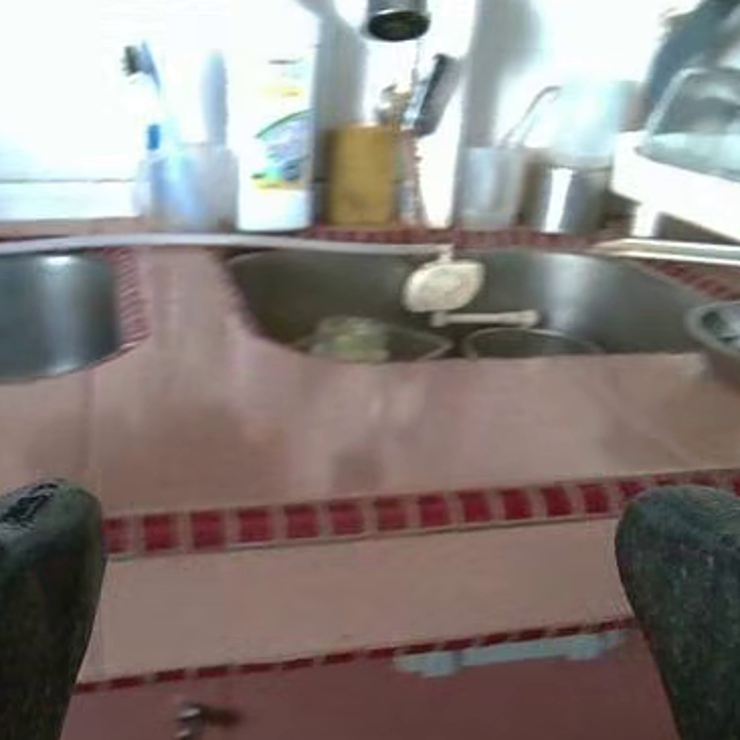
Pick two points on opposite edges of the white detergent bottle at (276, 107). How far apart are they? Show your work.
Physical size ≈ 7.5 cm
Opposite edges: (228, 106), (311, 108)
Size in pixels = √((311 - 228)² + (108 - 106)²) = 83 px
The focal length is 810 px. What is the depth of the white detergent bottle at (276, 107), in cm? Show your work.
Depth = focal length · physical size / size in pixels = 810 · 7.5 / 83 = 73.2 cm
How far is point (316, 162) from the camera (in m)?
0.808
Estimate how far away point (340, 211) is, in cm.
81.7
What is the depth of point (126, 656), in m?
0.341
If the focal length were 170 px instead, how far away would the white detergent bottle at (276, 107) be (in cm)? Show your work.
Depth = focal length · physical size / size in pixels = 170 · 7.5 / 83 = 15.4 cm
